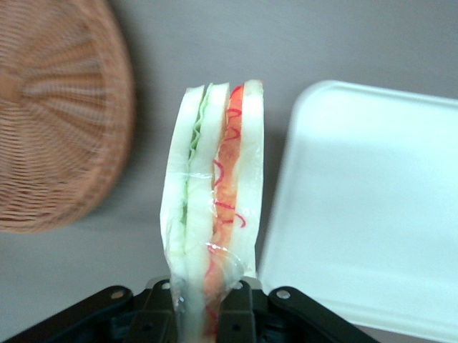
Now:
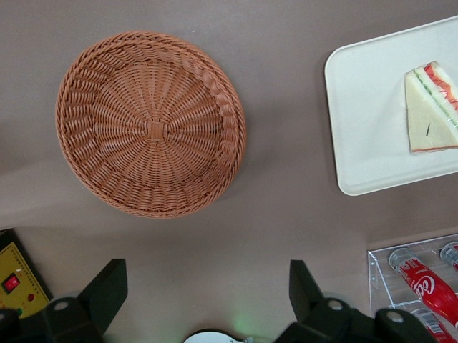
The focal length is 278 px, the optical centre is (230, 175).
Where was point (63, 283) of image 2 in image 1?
out of view
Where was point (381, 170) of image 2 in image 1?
[327, 288]
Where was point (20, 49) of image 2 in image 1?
out of view
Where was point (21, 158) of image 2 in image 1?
out of view
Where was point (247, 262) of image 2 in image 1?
hidden
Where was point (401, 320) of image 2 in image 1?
on the gripper
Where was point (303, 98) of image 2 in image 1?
hidden
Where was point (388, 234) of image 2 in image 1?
out of view
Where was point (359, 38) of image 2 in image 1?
[369, 82]
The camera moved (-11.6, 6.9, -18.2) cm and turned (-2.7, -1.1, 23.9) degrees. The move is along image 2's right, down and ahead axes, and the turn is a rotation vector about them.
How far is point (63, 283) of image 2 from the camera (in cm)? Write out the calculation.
In image 1: out of view, so can't triangulate
Estimated depth ≈ 60.2 cm
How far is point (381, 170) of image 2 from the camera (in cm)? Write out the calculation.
In image 1: (327, 288)
Lens distortion: small
Corrected for the turn = (327, 288) rotated by (2.7, 1.1, -23.9) degrees = (366, 225)
Parallax in y = 225 − 170 = 55 px
Pixels from centre = 225 − 175 = 50 px
Depth = (focal length × move down − pixels from centre × move ahead) ÷ parallax = (278 × 6.9 − 50 × (-18.2)) ÷ 55 = (1918.2 − (-910)) ÷ 55 = 2828.2 ÷ 55 = 51.4 cm
